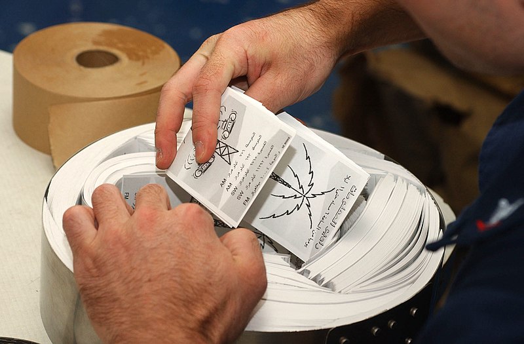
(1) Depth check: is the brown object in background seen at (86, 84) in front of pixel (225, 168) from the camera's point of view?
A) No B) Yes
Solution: A
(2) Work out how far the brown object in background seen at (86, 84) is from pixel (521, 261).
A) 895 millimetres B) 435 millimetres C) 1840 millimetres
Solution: B
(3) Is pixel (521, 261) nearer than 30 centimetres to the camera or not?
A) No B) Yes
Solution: A
